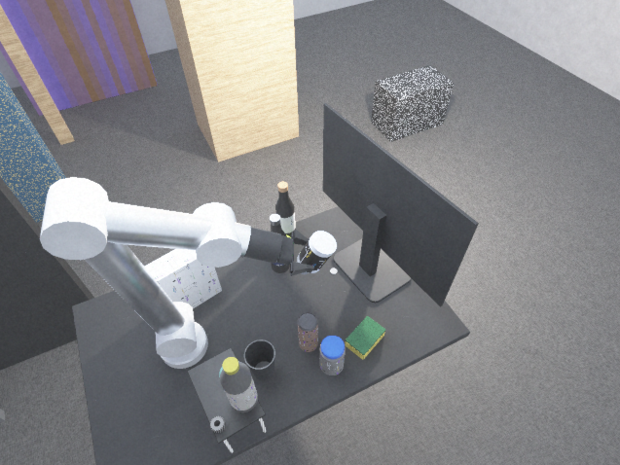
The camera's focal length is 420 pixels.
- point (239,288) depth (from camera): 52in
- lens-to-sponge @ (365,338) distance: 46in
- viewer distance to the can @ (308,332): 42in
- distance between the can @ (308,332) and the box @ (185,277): 15in
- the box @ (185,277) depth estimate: 46in
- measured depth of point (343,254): 54in
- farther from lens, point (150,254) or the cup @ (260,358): point (150,254)
